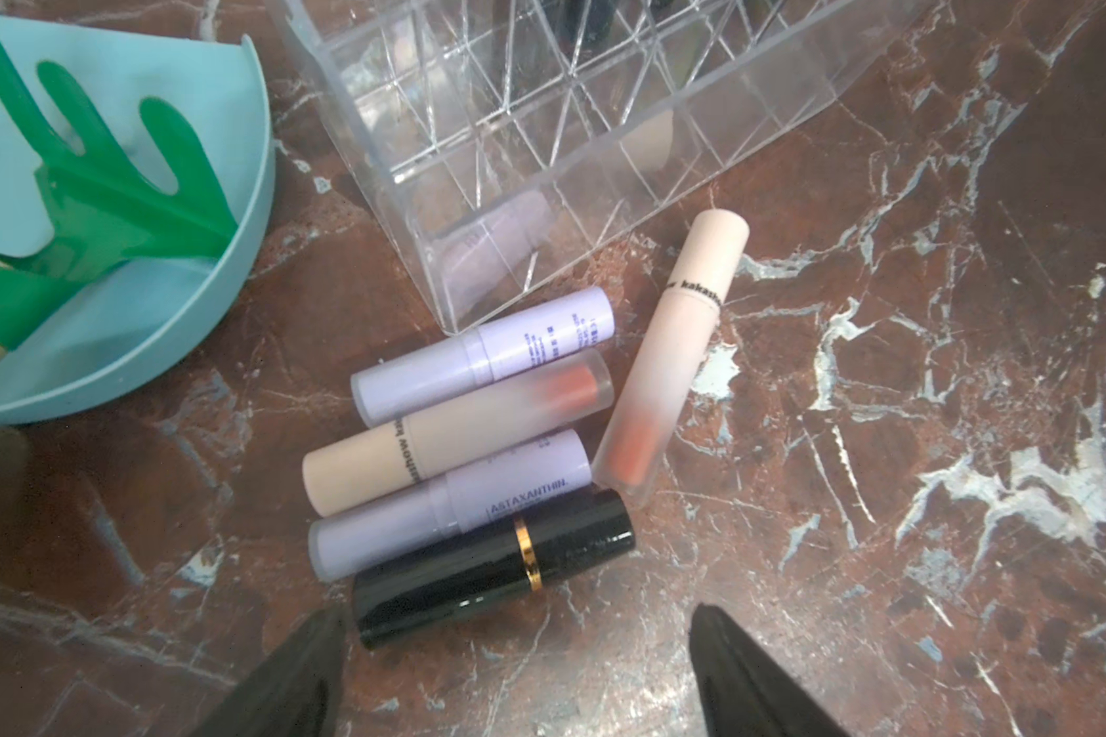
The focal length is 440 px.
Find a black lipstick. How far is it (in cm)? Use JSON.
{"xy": [495, 568], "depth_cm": 12.1}
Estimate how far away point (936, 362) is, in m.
0.16
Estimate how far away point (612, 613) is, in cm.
13.8
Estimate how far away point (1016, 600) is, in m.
0.15
